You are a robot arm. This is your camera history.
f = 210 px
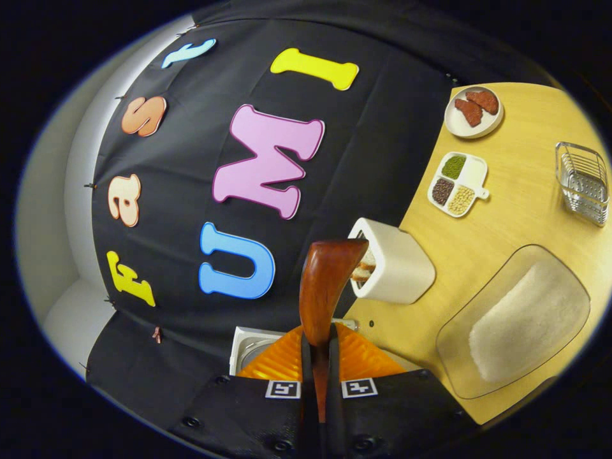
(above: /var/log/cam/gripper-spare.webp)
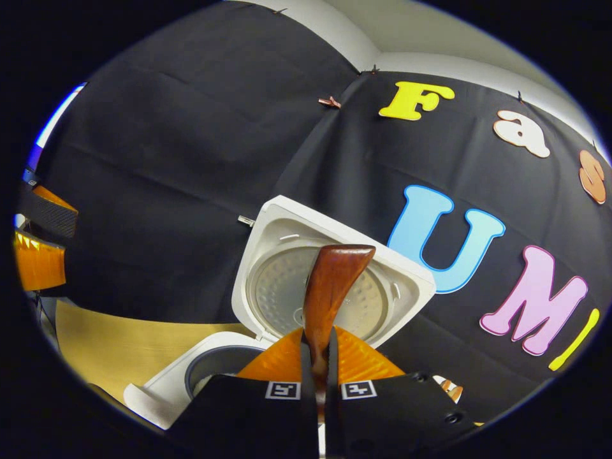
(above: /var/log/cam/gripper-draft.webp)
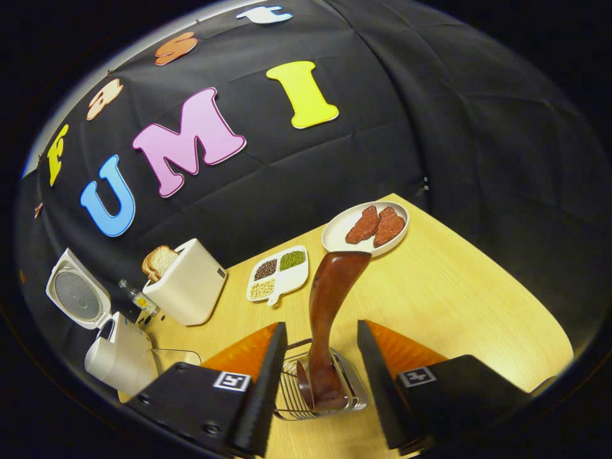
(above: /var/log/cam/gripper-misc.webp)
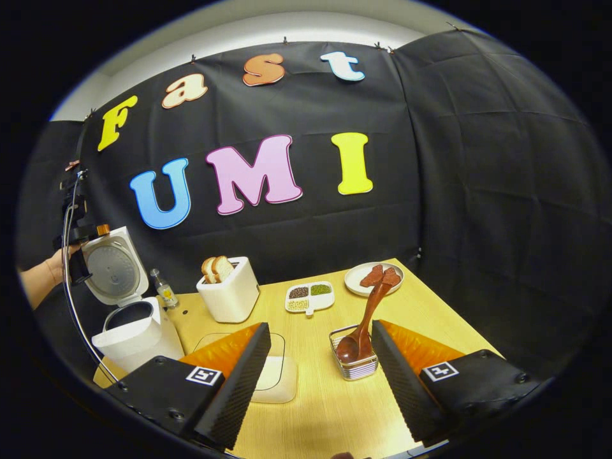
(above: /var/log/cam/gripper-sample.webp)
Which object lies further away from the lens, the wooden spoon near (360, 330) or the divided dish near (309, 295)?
divided dish
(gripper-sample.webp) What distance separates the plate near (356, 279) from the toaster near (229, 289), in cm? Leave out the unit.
40.7
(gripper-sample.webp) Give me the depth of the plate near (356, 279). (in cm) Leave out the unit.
65.1
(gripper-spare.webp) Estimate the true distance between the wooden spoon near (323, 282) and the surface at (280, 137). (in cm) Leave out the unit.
59.0
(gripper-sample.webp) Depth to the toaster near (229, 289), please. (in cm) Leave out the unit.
51.4
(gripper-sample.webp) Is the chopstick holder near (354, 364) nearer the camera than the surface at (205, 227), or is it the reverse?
chopstick holder near (354, 364)
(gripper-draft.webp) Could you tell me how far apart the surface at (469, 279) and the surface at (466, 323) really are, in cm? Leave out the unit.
14.3
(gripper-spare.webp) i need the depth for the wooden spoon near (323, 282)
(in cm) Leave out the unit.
9.7
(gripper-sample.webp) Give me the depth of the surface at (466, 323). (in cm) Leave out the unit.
31.8
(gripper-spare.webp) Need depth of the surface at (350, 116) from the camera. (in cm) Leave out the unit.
53.7
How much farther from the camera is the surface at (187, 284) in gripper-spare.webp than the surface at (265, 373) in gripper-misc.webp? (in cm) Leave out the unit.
64.0
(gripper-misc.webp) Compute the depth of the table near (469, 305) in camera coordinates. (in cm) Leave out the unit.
17.7
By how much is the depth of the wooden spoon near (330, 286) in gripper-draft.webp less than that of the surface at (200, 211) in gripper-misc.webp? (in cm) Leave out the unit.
52.3
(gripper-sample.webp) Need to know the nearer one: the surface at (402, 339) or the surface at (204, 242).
surface at (402, 339)
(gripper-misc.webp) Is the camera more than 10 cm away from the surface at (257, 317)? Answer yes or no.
yes
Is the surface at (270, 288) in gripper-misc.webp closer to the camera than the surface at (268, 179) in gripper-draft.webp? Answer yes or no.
yes
